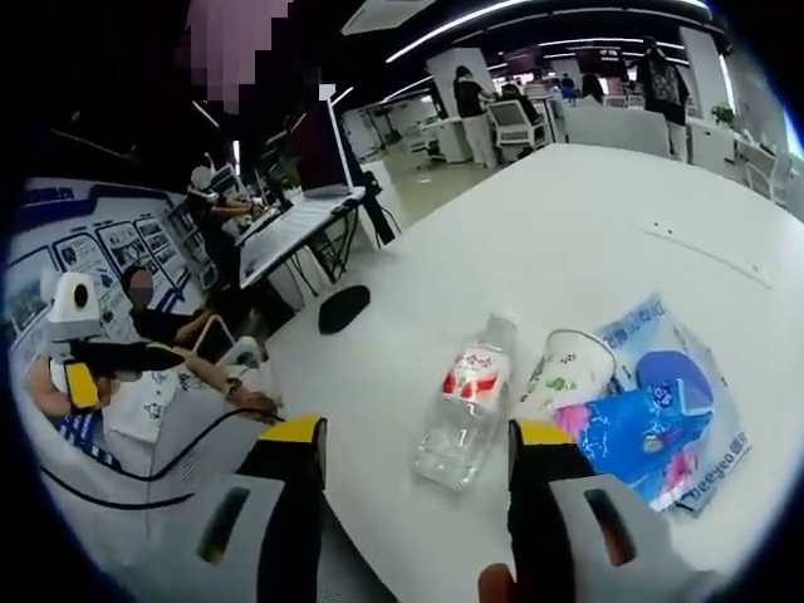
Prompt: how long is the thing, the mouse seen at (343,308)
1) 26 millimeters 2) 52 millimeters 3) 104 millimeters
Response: 3) 104 millimeters

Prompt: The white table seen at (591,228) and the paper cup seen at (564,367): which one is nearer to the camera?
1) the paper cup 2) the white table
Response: 1) the paper cup

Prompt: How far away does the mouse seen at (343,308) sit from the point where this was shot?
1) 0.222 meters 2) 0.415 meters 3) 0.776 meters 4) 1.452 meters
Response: 2) 0.415 meters

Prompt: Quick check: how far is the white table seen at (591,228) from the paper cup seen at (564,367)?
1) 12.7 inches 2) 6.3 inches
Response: 1) 12.7 inches

